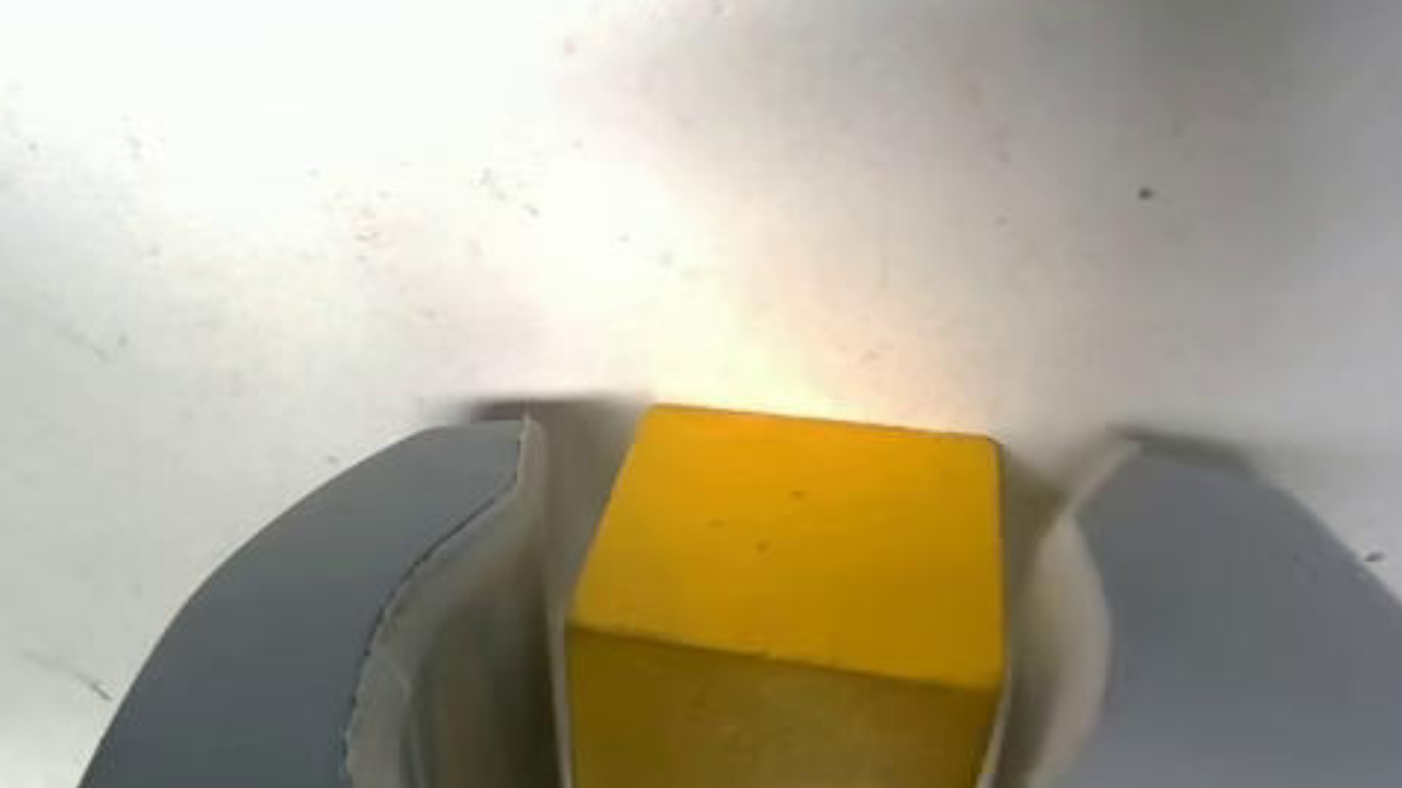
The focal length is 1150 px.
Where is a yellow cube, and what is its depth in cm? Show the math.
Pixel: (786, 627)
Edge pixels: (568, 642), (1000, 651)
Size in pixels = √((1000 - 568)² + (651 - 642)²) = 432 px
Physical size ≈ 3.9 cm
Distance = focal length · physical size / size in pixels = 1150 · 3.9 / 432 = 10.4 cm
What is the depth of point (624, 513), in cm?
11.9
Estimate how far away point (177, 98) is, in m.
0.129
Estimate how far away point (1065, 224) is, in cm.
11.2
